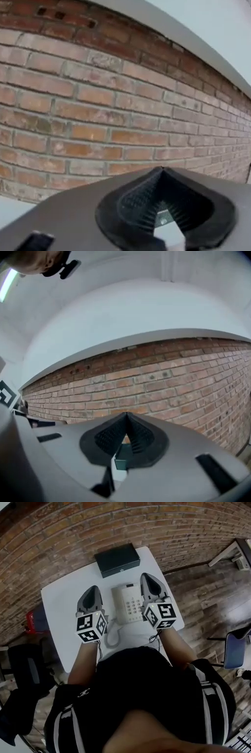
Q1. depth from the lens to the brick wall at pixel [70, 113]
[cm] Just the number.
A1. 36.6

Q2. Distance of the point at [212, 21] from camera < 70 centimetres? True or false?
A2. True.

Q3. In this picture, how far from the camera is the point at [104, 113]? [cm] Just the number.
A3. 39.2

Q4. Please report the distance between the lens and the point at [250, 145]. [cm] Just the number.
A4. 81.6

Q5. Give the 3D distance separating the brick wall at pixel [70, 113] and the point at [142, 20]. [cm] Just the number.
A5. 39.1

